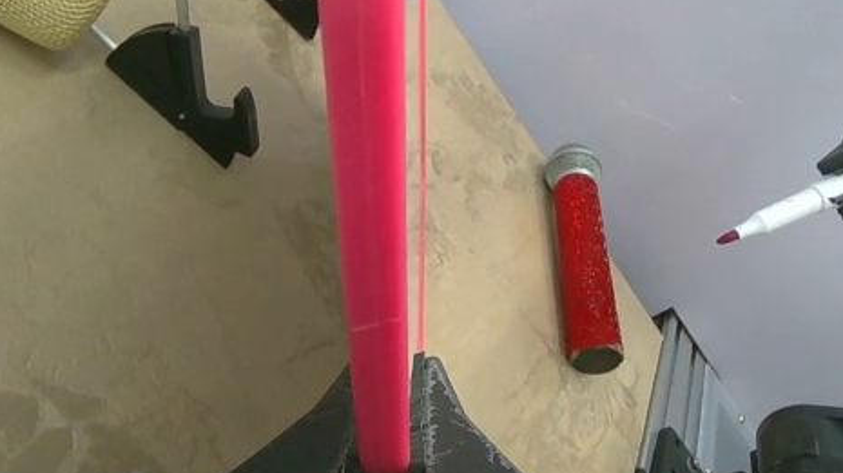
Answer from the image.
Suppose the red cylinder located at 595,352 and the marker located at 833,191 traded spots. Would the red cylinder located at 595,352 then be nearer the camera than the marker located at 833,191?
[1] yes
[2] no
Answer:
[1] yes
Which of the marker located at 833,191 or the red cylinder located at 595,352 sits with a smaller gap to the image's lower border?
[1] the red cylinder
[2] the marker
Answer:
[1] the red cylinder
If I poke the left side of the red cylinder located at 595,352, as seen in the image, does it move closer to the marker located at 833,191?
[1] no
[2] yes
Answer:
[2] yes
If the marker located at 833,191 slid into the red cylinder located at 595,352, which way would the red cylinder located at 595,352 get knocked from the camera's view, left or right?
[1] left
[2] right
Answer:
[1] left
With two side-by-side cameras at this spot, which would have the smaller pixel offset between views: the marker located at 833,191 or the red cylinder located at 595,352?
[1] the marker
[2] the red cylinder
Answer:
[2] the red cylinder
